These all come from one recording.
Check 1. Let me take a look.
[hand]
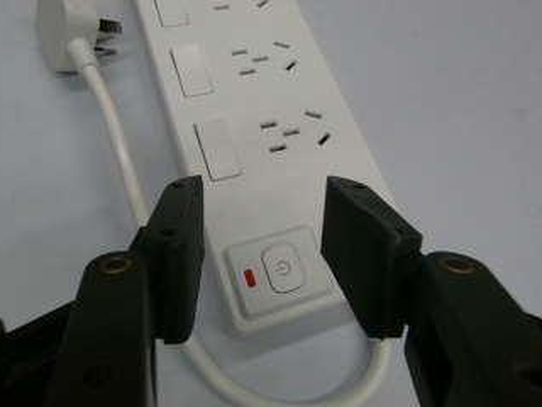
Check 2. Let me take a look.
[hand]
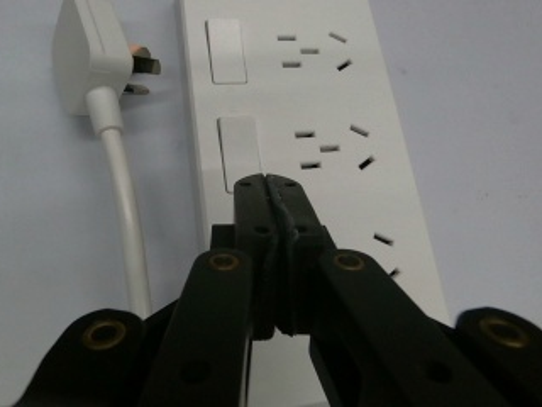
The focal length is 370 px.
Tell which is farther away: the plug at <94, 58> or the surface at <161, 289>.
Looks like the surface at <161, 289>.
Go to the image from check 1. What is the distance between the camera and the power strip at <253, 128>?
6.7 inches.
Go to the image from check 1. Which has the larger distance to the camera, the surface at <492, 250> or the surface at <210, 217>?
It's the surface at <492, 250>.
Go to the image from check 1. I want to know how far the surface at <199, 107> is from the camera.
It's about 6.6 inches away.
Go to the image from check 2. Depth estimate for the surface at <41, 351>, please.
The surface at <41, 351> sits about 4.9 inches away.
